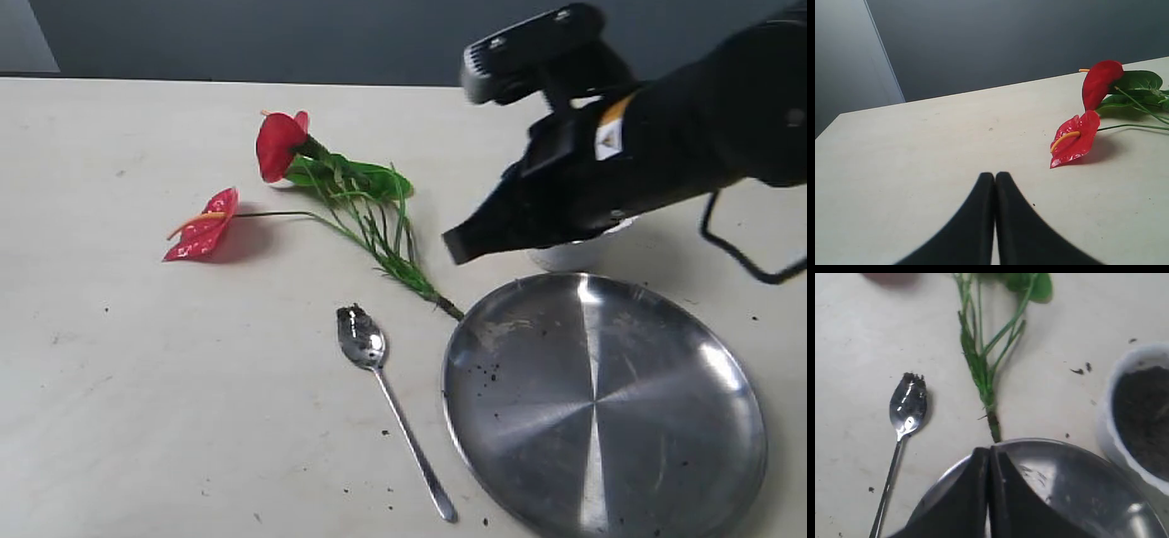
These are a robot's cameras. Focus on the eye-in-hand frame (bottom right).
1. How far sideways must you move the gripper to be aligned with the white pot at (1116, 433)?
10.0 cm right.
2. How far must you still advance to be level with the white pot at (1116, 433)?
8.8 cm.
